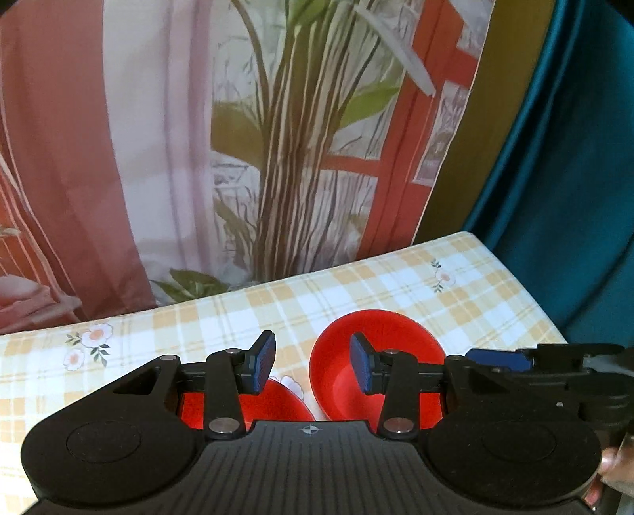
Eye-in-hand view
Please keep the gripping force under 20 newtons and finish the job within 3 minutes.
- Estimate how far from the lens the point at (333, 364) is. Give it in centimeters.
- Its depth is about 22.2 centimeters.
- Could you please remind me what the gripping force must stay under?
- The gripping force must stay under 20 newtons.
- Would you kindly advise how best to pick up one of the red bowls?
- Grip it gently by the rim
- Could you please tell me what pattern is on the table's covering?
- Yellow and white checks with flowers
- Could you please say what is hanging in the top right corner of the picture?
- A teal curtain-like fabric
